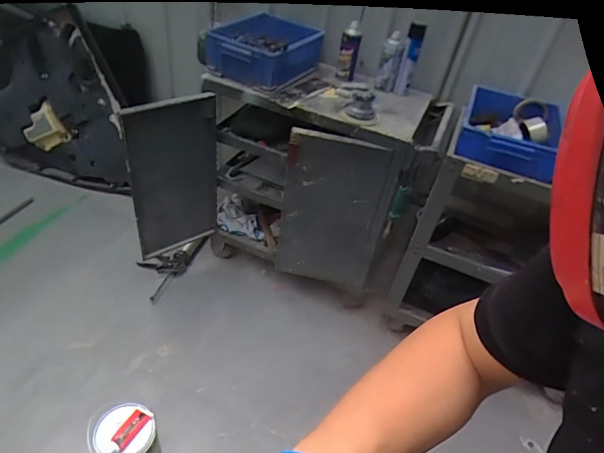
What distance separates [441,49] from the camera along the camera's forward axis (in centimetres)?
129.6

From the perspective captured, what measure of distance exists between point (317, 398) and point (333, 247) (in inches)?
20.93

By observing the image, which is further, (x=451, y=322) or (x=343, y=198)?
(x=343, y=198)

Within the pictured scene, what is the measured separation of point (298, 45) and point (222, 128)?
0.411 meters

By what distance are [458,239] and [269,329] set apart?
0.751 m

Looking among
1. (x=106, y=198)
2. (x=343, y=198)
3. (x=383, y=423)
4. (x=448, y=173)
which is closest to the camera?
(x=383, y=423)

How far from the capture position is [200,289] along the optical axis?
176.1 centimetres

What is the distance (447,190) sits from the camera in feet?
3.984

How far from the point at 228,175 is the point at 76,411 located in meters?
0.940

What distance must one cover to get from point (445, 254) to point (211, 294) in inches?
35.65

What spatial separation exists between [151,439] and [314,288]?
82.4cm

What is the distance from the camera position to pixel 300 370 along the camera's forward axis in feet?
5.072

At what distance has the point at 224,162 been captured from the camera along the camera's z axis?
164.1 cm

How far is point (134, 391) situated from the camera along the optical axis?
1416 millimetres

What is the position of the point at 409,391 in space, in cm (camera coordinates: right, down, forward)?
(8.9, 13.6, 35.9)

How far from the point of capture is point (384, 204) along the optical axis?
4.370ft

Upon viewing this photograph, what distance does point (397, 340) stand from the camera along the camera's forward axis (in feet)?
5.593

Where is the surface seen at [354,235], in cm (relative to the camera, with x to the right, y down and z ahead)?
(17.3, 3.0, 142.8)

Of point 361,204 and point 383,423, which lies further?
point 361,204

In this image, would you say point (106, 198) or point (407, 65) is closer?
point (407, 65)

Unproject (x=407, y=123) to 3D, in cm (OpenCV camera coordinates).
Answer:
(30.8, -30.1, 126.4)

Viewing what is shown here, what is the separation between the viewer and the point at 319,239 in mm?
1427

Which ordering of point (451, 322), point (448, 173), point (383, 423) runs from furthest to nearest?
point (448, 173)
point (451, 322)
point (383, 423)
